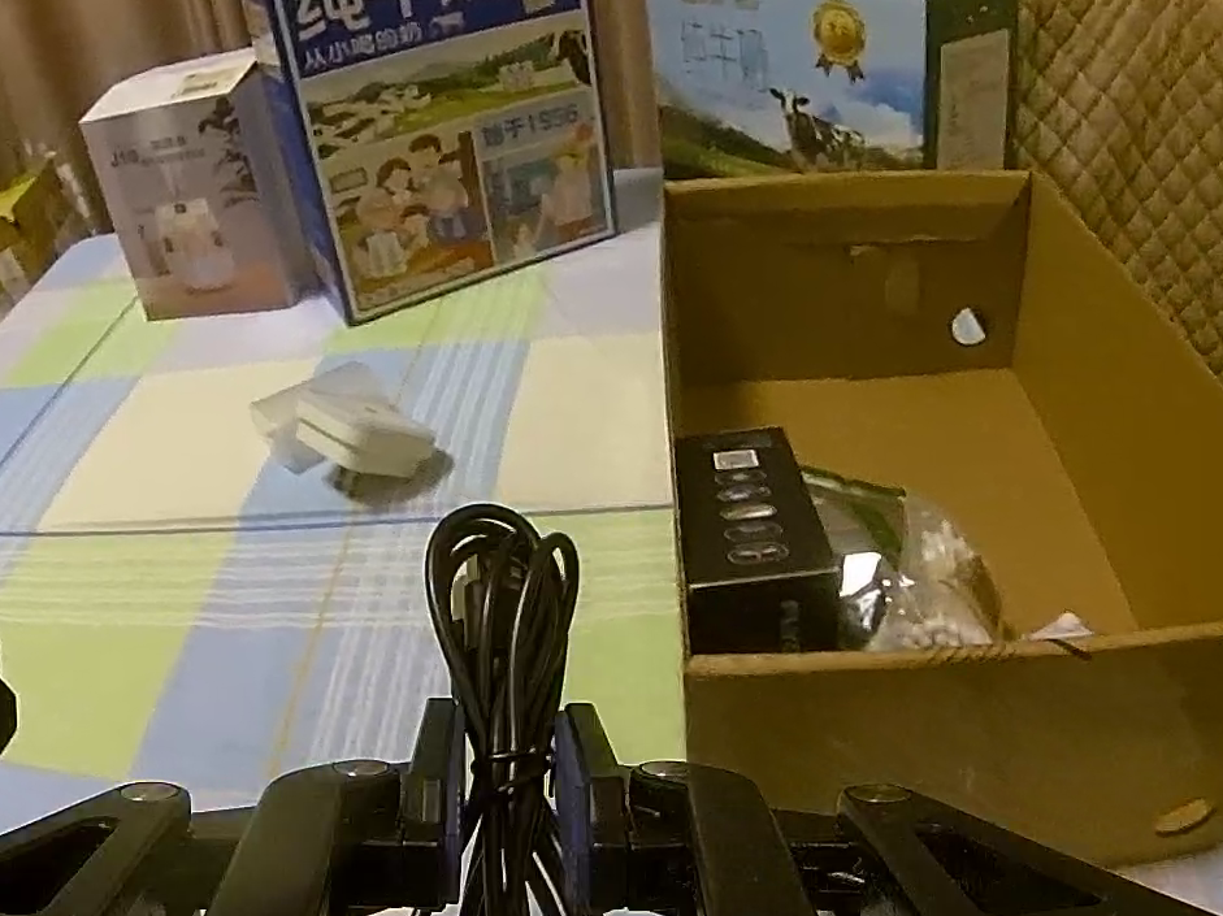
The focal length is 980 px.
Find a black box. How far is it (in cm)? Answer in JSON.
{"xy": [758, 559], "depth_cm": 27.1}
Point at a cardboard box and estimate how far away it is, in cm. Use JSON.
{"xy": [202, 213], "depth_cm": 67.0}
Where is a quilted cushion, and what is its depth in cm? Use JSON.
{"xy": [1170, 107], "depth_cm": 65.6}
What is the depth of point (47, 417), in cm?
65.4
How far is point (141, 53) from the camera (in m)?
1.583
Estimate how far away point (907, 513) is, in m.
0.384
